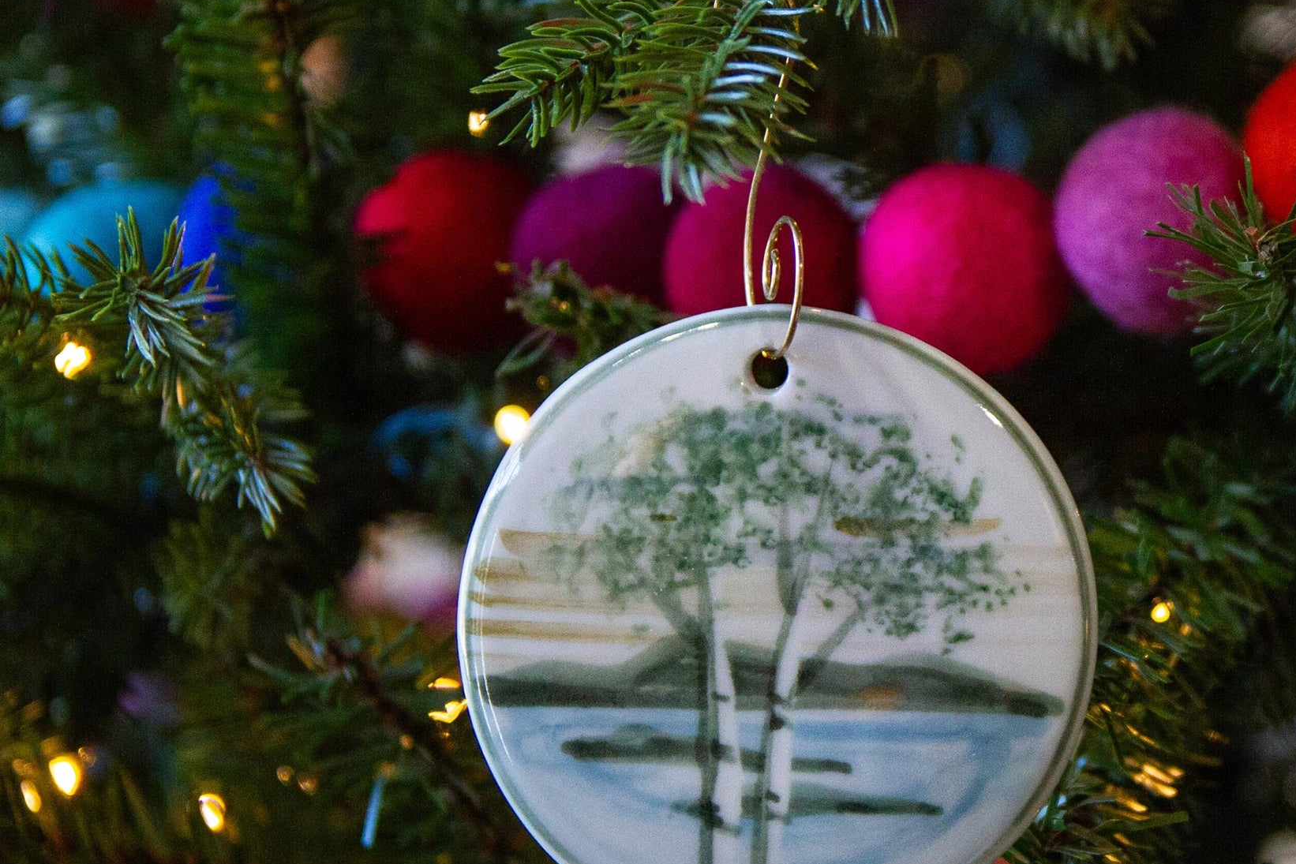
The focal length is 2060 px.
Tip to tip, the pink felt ball located at <1138, 206> measures about 2.7cm.
For the curled wire loop, the width is 0.7cm.
Along the camera's viewing axis, the curled wire loop is 24.7cm out.
